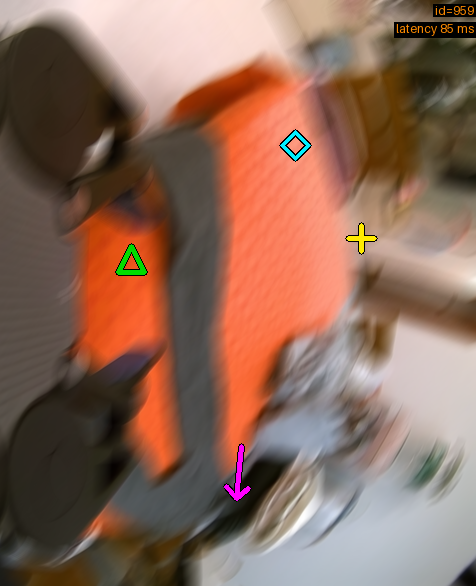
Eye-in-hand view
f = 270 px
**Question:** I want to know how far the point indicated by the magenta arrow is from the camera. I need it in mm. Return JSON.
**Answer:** {"estimate_mm": 492}

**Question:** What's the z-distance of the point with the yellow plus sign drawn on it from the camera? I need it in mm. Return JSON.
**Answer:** {"estimate_mm": 2744}

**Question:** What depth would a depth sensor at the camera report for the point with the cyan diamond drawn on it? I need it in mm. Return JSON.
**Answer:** {"estimate_mm": 382}

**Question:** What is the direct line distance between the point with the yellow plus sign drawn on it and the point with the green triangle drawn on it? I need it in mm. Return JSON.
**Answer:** {"estimate_mm": 3036}

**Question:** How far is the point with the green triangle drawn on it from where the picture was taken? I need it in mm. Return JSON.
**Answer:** {"estimate_mm": 249}

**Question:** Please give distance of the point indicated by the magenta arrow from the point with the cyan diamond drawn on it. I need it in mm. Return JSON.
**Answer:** {"estimate_mm": 715}

